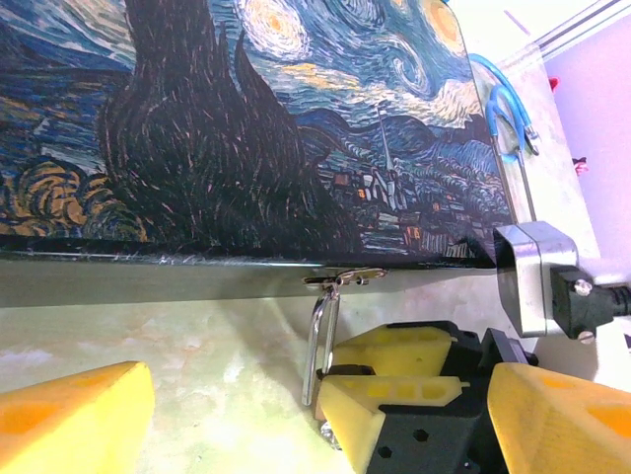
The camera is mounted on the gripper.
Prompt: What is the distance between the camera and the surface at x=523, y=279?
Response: About 15.1cm

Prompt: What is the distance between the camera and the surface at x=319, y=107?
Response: About 14.3cm

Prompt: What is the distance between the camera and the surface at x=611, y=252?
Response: About 64.3cm

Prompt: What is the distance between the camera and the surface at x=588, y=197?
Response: About 67.9cm

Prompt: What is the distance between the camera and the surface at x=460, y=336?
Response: About 20.1cm

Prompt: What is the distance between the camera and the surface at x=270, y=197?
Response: About 11.7cm

